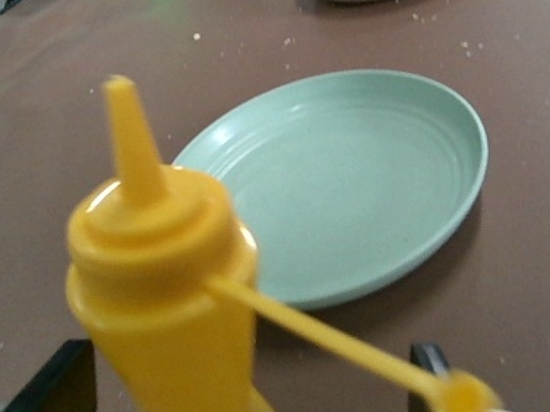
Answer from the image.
Rotate the picture 90 degrees anticlockwise: which edge, bottom or top, is the yellow squeeze bottle at (x=160, y=230) now closer to? Bottom.
Suppose a fan blew on the yellow squeeze bottle at (x=160, y=230) from the side that faces the centre of the picture. Which way would it get pushed, left or right? Left.
